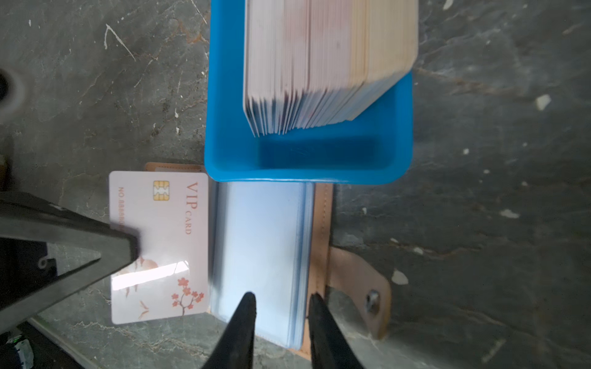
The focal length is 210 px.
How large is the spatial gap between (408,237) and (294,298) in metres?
0.074

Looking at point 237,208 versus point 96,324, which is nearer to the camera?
point 237,208

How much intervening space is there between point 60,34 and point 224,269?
36.0 cm

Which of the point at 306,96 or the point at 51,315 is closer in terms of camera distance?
the point at 306,96

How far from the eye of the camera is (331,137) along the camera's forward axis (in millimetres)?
126

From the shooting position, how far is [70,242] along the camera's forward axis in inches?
4.29

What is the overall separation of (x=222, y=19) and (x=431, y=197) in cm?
14.0

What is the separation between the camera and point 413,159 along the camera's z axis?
11.1 cm

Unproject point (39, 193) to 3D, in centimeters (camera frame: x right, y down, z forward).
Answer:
(-32.8, 1.0, 27.6)

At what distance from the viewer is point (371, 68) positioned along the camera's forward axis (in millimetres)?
73

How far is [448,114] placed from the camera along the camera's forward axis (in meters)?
0.106

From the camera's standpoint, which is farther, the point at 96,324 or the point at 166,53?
the point at 96,324

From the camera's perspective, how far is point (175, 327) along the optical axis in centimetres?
17.5

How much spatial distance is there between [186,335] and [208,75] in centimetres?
18.5

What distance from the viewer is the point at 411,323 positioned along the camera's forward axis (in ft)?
0.360

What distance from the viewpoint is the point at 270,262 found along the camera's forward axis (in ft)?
0.443

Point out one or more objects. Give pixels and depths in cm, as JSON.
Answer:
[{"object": "pale pink credit card", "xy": [160, 246], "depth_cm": 12.7}, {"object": "blue tray", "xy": [307, 153], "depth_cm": 13.2}]

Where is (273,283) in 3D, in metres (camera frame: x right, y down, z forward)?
(-0.007, 0.059, 0.134)
